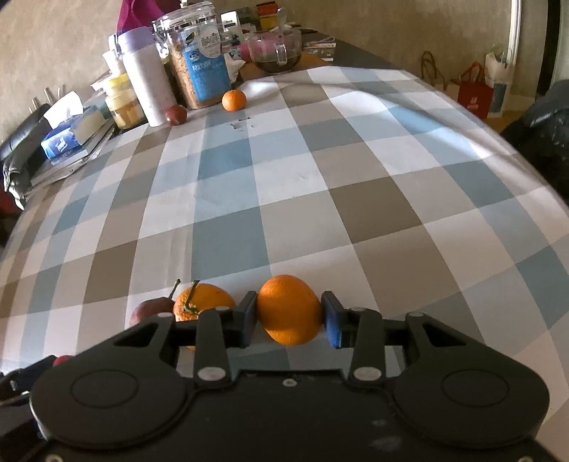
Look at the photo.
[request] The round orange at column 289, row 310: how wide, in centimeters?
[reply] Close to 3.0 centimeters.
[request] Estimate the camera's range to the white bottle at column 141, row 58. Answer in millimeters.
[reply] Approximately 305 millimeters.
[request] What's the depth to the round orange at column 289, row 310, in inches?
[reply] 4.7 inches or so.
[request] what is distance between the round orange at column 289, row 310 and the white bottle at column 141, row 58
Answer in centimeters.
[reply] I'd say 43.6 centimeters.
